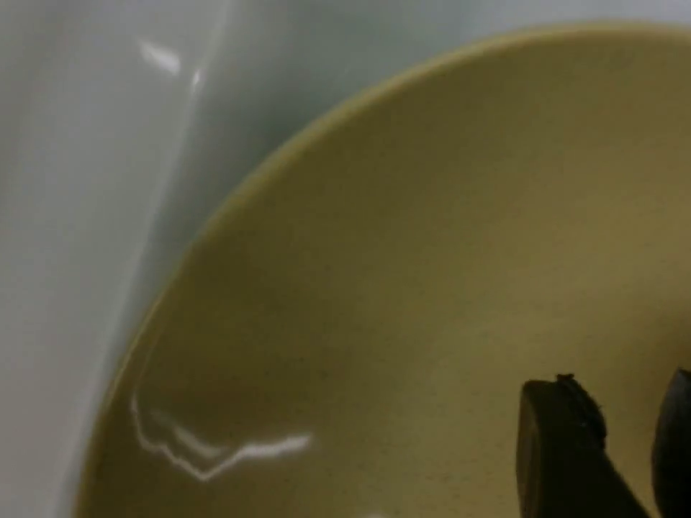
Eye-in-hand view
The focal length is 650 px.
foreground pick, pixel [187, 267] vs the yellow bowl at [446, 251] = pixel [187, 267]
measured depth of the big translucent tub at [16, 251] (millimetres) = 187
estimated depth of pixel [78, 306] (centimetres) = 19
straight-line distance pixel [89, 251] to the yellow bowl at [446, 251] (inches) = 4
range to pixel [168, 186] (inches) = 8
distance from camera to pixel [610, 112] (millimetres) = 138
